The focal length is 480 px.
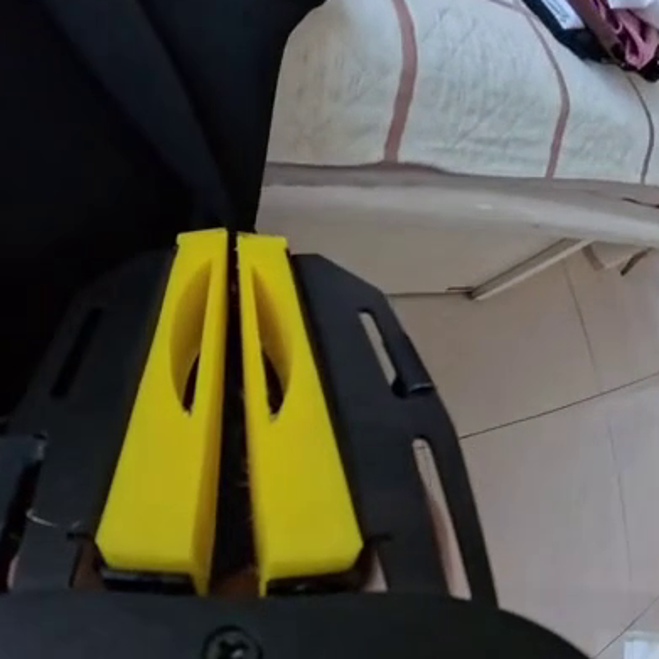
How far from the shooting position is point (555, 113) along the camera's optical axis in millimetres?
352

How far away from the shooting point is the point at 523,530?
0.88 m

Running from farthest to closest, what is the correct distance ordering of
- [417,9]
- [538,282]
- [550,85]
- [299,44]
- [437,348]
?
[538,282] → [437,348] → [550,85] → [417,9] → [299,44]

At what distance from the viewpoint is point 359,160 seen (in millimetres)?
303

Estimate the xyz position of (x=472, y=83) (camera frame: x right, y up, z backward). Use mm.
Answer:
(107, 170, -305)

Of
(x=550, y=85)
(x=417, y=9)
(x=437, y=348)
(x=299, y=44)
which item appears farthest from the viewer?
(x=437, y=348)

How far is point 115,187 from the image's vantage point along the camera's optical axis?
16.5 cm

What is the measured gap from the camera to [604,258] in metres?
0.80

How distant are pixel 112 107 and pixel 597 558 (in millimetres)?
1247

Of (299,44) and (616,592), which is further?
(616,592)

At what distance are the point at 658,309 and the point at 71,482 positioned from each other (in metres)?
1.79

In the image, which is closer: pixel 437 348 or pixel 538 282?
pixel 437 348

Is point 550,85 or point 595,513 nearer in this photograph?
point 550,85

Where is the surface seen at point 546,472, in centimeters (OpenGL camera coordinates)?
(46.9, -30.2, -94.7)

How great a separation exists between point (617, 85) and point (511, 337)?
657 millimetres

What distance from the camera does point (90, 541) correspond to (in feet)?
0.19

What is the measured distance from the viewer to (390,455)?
7.6 cm

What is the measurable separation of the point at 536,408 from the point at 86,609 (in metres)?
1.06

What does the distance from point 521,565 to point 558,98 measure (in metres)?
0.84

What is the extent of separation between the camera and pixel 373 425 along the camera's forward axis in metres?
0.08

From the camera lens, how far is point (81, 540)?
0.190 feet

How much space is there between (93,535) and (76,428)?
0.02 metres

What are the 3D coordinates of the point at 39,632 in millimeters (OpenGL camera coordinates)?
(-32, -37, -42)
